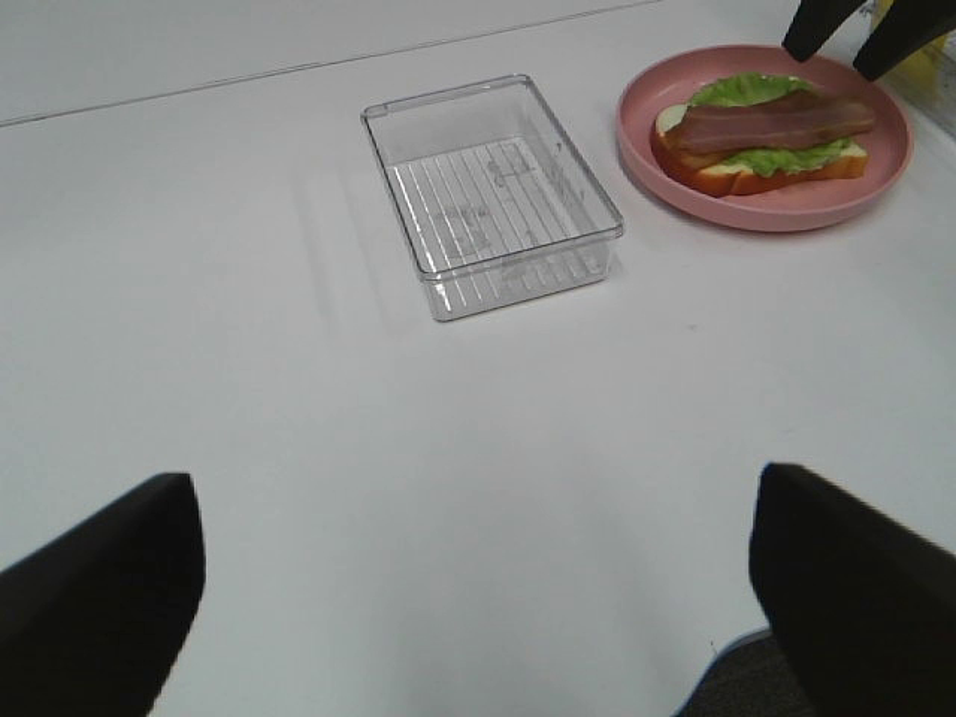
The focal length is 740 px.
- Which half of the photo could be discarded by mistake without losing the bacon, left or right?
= left
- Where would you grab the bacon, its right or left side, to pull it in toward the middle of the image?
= left
